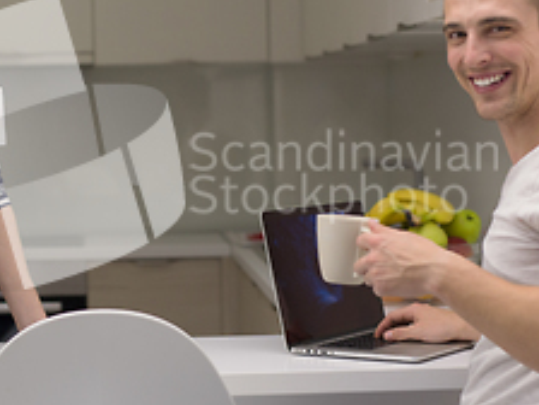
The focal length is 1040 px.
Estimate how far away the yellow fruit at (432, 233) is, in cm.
195.5
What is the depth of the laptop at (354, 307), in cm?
154.3
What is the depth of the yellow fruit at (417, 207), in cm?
201.0
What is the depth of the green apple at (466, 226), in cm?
202.5
